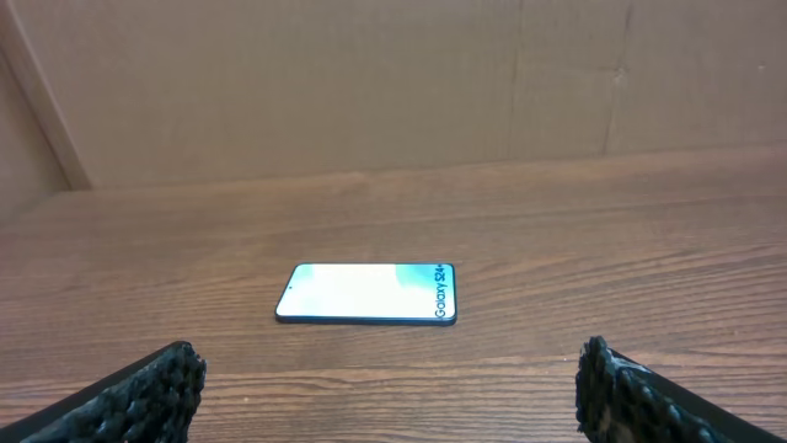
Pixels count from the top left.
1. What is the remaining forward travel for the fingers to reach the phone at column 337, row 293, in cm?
About 23.2 centimetres along the axis.
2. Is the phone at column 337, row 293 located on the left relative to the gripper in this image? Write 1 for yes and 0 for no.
1
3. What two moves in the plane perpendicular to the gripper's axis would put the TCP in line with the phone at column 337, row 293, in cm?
Shift 5.3 centimetres left and 14.9 centimetres down.
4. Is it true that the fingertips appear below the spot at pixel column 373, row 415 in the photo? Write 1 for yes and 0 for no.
0.
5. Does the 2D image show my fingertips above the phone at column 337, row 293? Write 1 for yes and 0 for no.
0.
